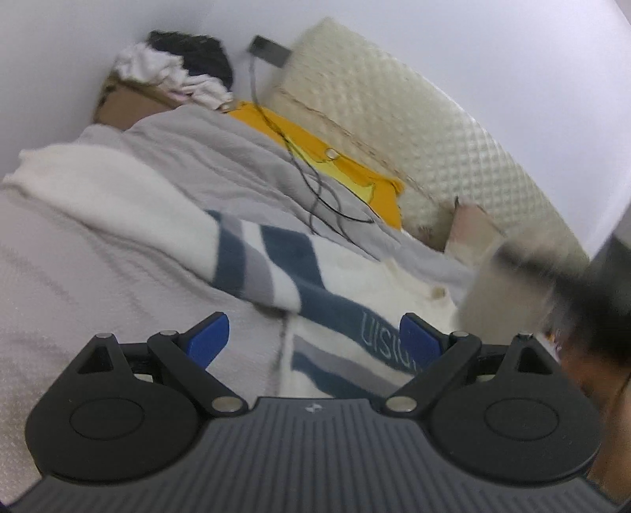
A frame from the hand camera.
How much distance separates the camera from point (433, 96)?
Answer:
From the viewpoint of this photo, point (433, 96) is 0.925 m away.
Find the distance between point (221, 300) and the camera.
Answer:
The distance between the lens and point (221, 300) is 0.302 m.
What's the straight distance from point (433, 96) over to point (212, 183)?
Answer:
The actual distance between point (433, 96) and point (212, 183) is close to 0.888 m.
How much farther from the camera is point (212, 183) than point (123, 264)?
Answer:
Point (212, 183) is farther from the camera than point (123, 264) by 0.214 m.
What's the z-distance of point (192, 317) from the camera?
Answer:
Measured from the camera, point (192, 317) is 0.273 m away.
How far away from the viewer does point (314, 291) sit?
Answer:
The distance between the lens and point (314, 291) is 0.373 m.
